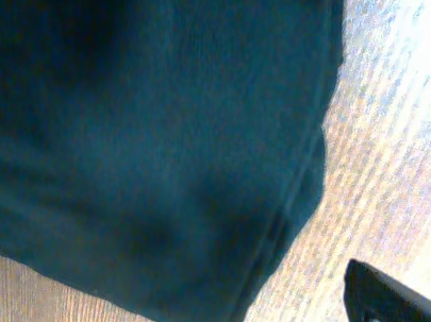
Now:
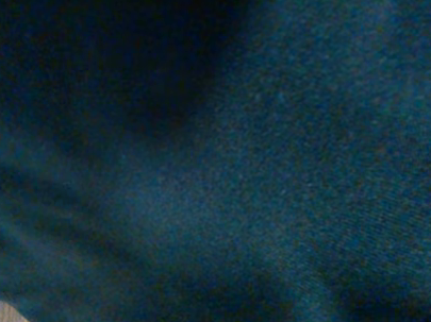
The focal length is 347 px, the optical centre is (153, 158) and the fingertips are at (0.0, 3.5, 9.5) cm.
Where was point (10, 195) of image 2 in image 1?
[14, 184]
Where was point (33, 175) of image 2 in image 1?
[26, 167]
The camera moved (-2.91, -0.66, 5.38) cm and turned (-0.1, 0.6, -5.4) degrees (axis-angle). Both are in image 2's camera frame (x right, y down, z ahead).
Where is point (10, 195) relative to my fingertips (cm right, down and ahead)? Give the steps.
Match in image 1: (14, 184)
Lens distortion: small
With the camera's turn undone = (14, 184) rotated by (0.1, -0.6, 5.4) degrees = (8, 170)
Shift in y = 170 − 195 = -25 px
Pixels from centre = 170 − 158 = 12 px
Depth = (focal length × move down − pixels from centre × move ahead) ÷ shift = (347 × (-0.66) − 12 × 5.38) ÷ (-25) = (-229.02 − 64.56) ÷ (-25) = -293.58 ÷ (-25) = 11.7 cm
Right of the camera = (x − centre x) × depth ÷ focal length = (10 − 153) × 11.7 ÷ 347 = -4.8 cm
Down from the camera = (y − centre y) × depth ÷ focal length = (195 − 158) × 11.7 ÷ 347 = 1.2 cm
From the fingertips = (right, down, depth) − fingertips = (-4.8, 1.2, 11.7) − (0.0, 3.5, 9.5) = (-4.8, -2.3, 2.2) cm
Between the fingers? no
